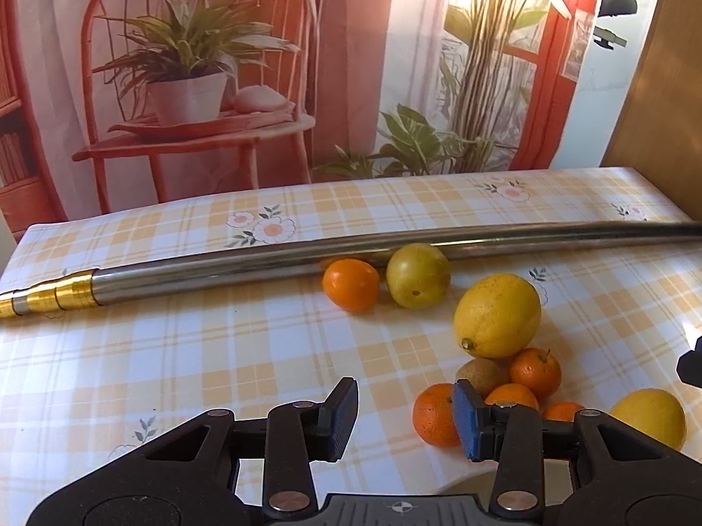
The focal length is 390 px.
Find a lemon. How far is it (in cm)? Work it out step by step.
Position in the image: (497, 317)
Endpoints: (497, 274), (497, 358)
Span in the image = 358 − 274 = 84 px
Physical span ≈ 5.3 cm
Distance from the camera = focal length × physical span / span in the image = 390 × 5.3 / 84 = 24.6 cm
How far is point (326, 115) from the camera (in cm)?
61.2
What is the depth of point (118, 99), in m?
0.455
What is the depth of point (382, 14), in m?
0.494
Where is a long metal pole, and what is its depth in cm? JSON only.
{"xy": [270, 261], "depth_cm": 27.0}
